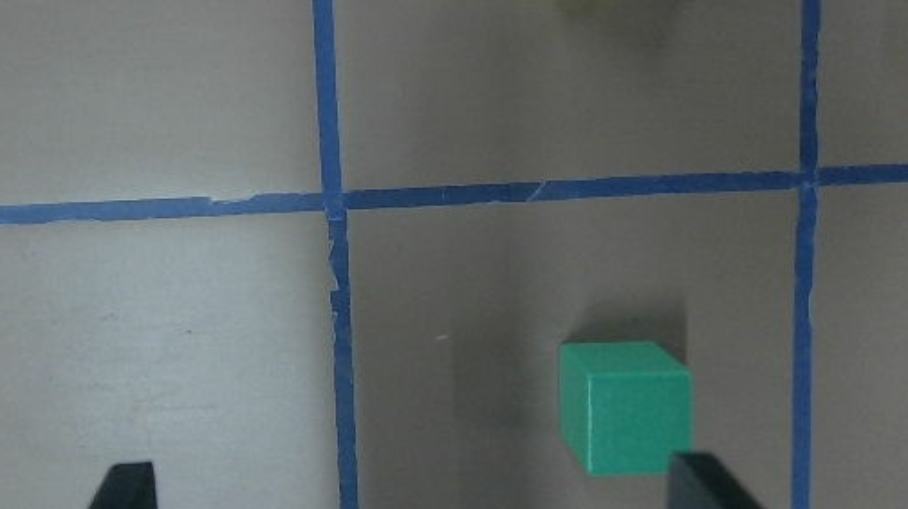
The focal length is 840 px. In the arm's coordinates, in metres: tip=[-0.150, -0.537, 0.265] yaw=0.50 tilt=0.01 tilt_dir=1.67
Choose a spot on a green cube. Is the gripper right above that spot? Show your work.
Green cube: at (627, 394)
Going straight down, the gripper lands at: (362, 239)
Gap right in the picture ≈ 0.121 m
Gap up in the picture ≈ -0.066 m
Picture right, in the arm's axes = (cos(yaw), sin(yaw)) = (cos(0.50), sin(0.50)) = (0.878, 0.479)
Picture up, in the arm's axes = (-sin(yaw), cos(yaw)) = (-0.479, 0.878)
Move = gap right × picture right + gap up × picture up = 0.121 × (0.878, 0.479) + (-0.066) × (-0.479, 0.878) = (0.138, 0.000) m
New position = tip + move = (-0.150, -0.537) + (0.138, 0.000) = (-0.012, -0.537) m
Length of the move = √(0.138² + 0.000²) = 0.138 m
Lined up (within 0.02 m)? 0.138 ≥ 0.02, so no
